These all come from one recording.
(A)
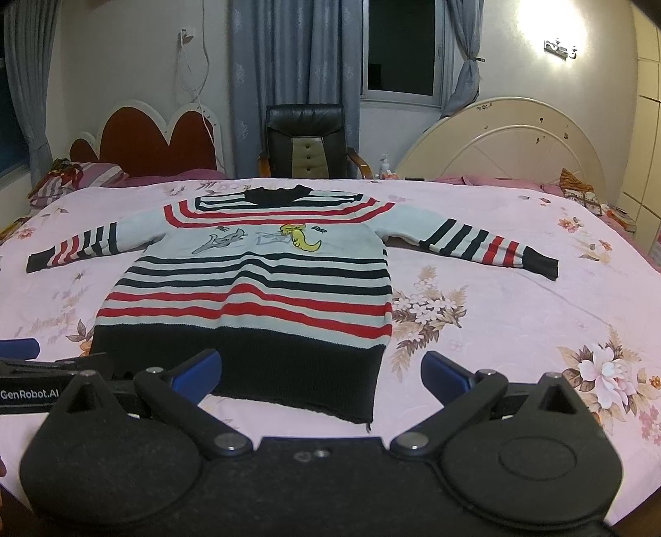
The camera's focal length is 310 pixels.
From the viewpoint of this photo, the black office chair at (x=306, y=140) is 5 feet away.
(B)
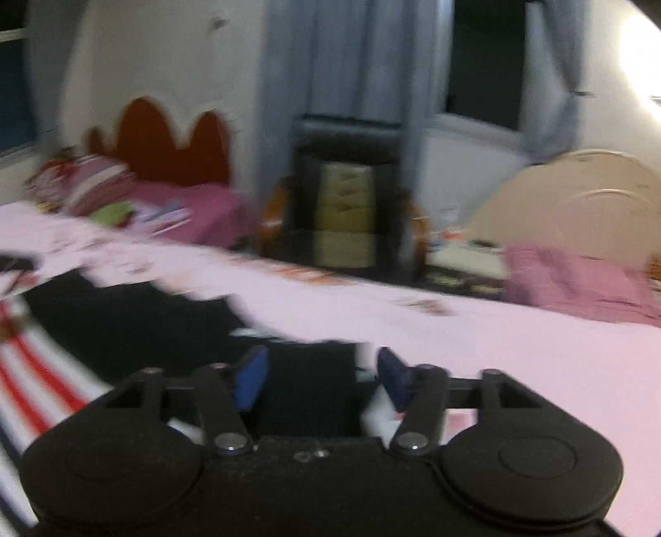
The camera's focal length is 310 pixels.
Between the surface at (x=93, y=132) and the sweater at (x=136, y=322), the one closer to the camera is the sweater at (x=136, y=322).
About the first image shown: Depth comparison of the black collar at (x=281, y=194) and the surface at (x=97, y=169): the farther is the surface at (x=97, y=169).
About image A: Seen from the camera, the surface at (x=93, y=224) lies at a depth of 2 feet.
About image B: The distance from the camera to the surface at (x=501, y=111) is 4 feet.
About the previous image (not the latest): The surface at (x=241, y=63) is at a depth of 5 feet.
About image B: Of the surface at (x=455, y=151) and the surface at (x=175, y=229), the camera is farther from the surface at (x=455, y=151).
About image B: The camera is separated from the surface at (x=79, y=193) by 4 feet.
